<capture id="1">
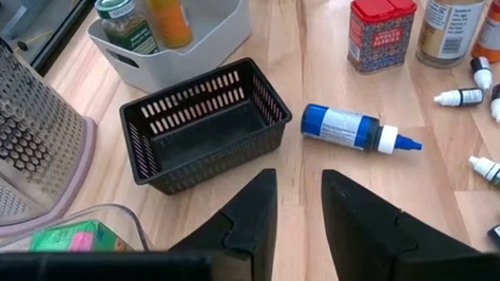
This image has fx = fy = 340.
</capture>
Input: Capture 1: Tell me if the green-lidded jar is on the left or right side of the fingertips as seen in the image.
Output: Left.
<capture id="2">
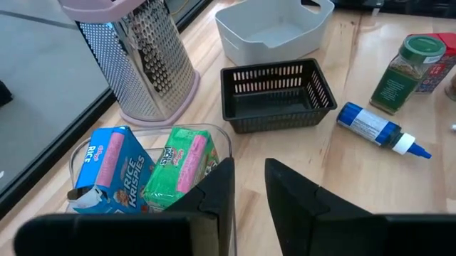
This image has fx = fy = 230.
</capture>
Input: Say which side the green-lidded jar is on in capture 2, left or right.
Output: Right.
